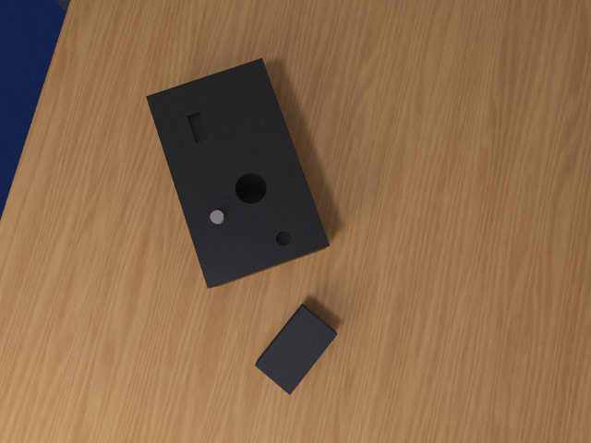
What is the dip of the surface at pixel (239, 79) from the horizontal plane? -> 0 deg
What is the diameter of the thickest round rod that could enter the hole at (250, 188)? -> 2.9 cm
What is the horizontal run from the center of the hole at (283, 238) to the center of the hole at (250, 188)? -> 5.5 cm
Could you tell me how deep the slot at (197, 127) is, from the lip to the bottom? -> 0.5 cm
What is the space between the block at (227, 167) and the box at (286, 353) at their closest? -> 4.4 cm
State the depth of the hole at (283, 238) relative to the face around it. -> 1.2 cm
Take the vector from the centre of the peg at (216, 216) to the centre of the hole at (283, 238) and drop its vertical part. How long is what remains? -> 6.2 cm
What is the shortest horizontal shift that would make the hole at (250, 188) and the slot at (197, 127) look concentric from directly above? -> 7.7 cm
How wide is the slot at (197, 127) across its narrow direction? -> 1.2 cm
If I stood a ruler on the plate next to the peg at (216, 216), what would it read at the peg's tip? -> 0.7 cm
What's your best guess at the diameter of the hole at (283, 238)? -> 1.3 cm
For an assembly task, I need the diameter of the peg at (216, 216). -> 1.2 cm
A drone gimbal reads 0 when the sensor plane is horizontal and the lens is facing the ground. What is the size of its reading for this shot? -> 7 deg
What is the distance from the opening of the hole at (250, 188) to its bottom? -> 5.3 cm
